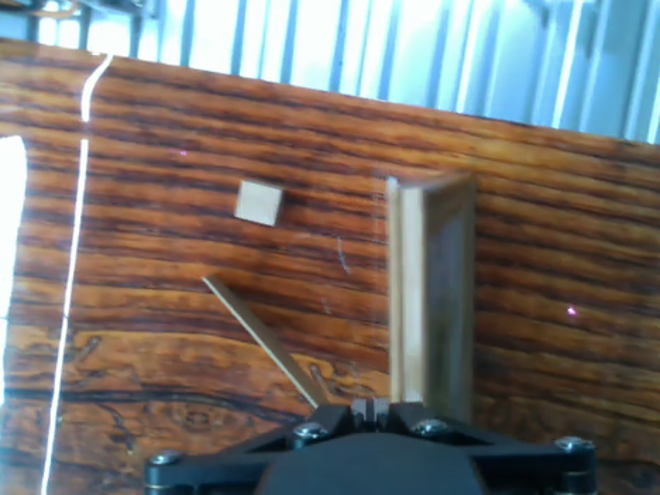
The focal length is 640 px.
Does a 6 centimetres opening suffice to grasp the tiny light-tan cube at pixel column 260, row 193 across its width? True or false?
True.
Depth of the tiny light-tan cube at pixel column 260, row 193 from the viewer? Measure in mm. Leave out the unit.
491
